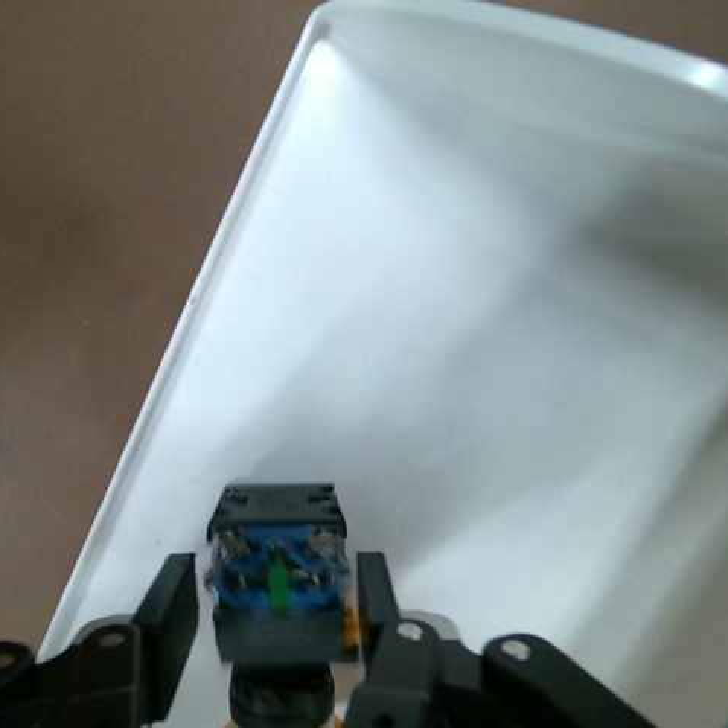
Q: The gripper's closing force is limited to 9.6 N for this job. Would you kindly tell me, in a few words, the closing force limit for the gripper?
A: 9.6 N
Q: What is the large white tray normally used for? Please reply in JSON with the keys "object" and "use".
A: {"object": "white tray", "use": "holding or carrying items"}
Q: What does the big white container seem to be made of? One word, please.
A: Plastic
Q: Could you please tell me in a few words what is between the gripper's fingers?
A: A black and blue component
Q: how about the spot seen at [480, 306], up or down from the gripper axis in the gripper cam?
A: up
